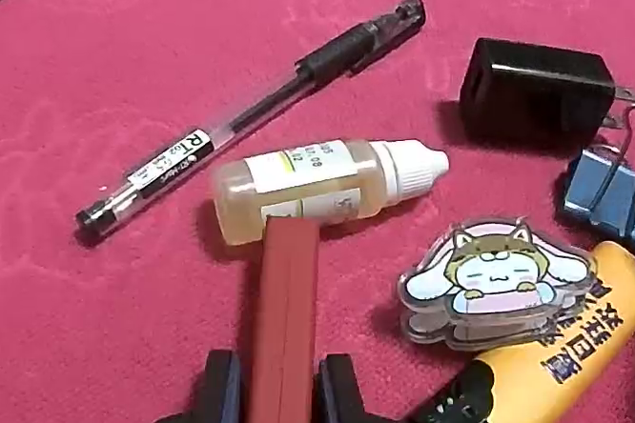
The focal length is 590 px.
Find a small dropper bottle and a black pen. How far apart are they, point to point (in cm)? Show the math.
Small dropper bottle: pixel (330, 189), depth ≈ 13.7 cm
Black pen: pixel (254, 122), depth ≈ 16.7 cm
Offset in the image plane ≈ 2.9 cm
Depth offset = 16.7 - 13.7 = 3.0 cm
Straight-line distance = sqrt(offset in the image plane^2 + depth offset^2) = sqrt(2.9^2 + 3.0^2) = 4.2 cm
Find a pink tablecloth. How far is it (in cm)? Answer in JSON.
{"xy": [111, 12], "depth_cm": 20.4}
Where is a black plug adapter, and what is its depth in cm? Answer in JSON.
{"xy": [537, 93], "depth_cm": 15.4}
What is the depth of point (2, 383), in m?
0.123
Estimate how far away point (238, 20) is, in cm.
20.2
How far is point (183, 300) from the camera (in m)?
0.138
